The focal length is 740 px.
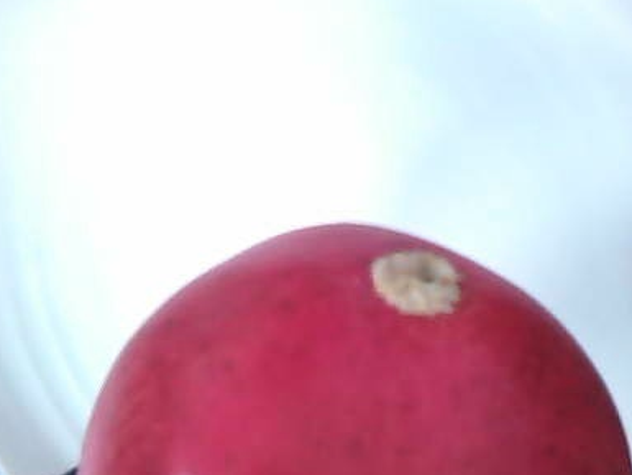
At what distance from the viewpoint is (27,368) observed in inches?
8.68

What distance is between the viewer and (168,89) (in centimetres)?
20.1

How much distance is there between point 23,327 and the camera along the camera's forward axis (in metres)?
0.220

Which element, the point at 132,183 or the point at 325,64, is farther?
the point at 132,183

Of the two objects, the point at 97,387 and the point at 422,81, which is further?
the point at 97,387

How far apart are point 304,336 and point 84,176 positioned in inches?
5.91

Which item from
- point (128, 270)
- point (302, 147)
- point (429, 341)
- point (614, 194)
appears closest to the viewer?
point (429, 341)

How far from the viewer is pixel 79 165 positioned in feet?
0.696

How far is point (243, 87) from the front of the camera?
194mm

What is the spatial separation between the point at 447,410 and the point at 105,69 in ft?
0.525

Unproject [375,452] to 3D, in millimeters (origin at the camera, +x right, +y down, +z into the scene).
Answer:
(6, 22, 73)

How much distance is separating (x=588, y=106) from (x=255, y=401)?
4.79 inches

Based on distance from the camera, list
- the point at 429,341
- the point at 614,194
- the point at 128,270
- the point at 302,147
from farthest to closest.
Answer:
the point at 128,270
the point at 302,147
the point at 614,194
the point at 429,341

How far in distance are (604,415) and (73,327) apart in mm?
173

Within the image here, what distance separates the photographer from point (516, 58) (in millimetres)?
170

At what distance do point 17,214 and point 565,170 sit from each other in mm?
149

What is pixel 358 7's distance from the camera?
18.1cm

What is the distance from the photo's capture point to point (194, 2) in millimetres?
194

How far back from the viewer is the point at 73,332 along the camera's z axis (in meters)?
0.222

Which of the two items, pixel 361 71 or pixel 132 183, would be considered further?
pixel 132 183

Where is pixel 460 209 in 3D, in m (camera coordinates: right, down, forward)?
(0.035, -0.007, 0.180)

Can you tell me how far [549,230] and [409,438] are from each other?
0.112 metres

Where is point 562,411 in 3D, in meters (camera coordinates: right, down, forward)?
(0.028, 0.019, 0.081)
